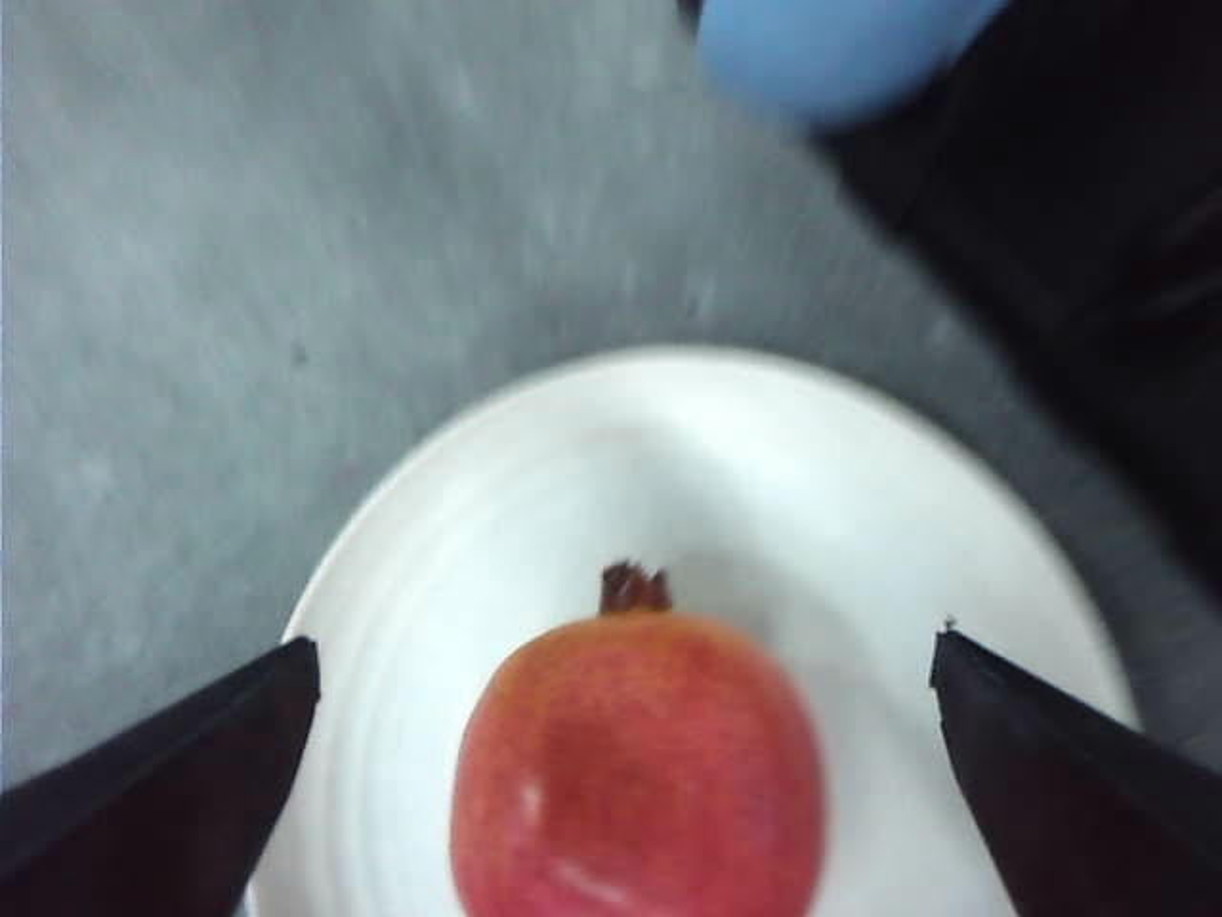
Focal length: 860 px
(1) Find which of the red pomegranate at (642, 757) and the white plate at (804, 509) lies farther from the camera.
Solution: the white plate
